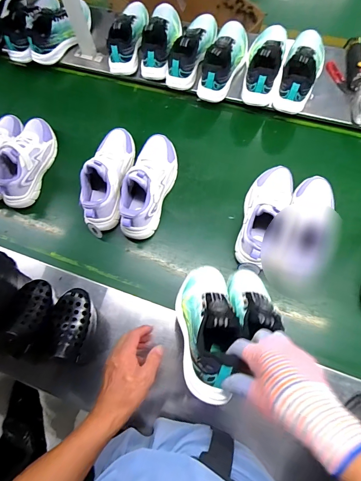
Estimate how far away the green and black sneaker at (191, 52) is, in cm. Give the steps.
Edge pixels: (207, 13), (172, 88)
True size parallel to the image plane ≈ 21.9 cm
Size in the image = sqrt((207 - 172)^2 + (88 - 13)^2) = 83 px
Focal length ≈ 300 px
Distance = focal length * true size / size in the image = 300 * 21.9 / 83 = 79.2 cm
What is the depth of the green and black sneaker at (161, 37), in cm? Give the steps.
Edge pixels: (171, 5), (145, 79)
True size parallel to the image plane ≈ 21.3 cm
Size in the image = sqrt((171 - 145)^2 + (79 - 5)^2) = 78 px
Distance = focal length * true size / size in the image = 300 * 21.3 / 78 = 81.9 cm
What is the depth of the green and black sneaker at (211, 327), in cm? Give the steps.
Edge pixels: (201, 266), (219, 405)
True size parallel to the image plane ≈ 23.0 cm
Size in the image = sqrt((219 - 201)^2 + (405 - 266)^2) = 140 px
Distance = focal length * true size / size in the image = 300 * 23.0 / 140 = 49.3 cm
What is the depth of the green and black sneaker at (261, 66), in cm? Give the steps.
Edge pixels: (272, 25), (256, 106)
True size parallel to the image plane ≈ 21.1 cm
Size in the image = sqrt((272 - 256)^2 + (106 - 25)^2) = 83 px
Distance = focal length * true size / size in the image = 300 * 21.1 / 83 = 76.3 cm
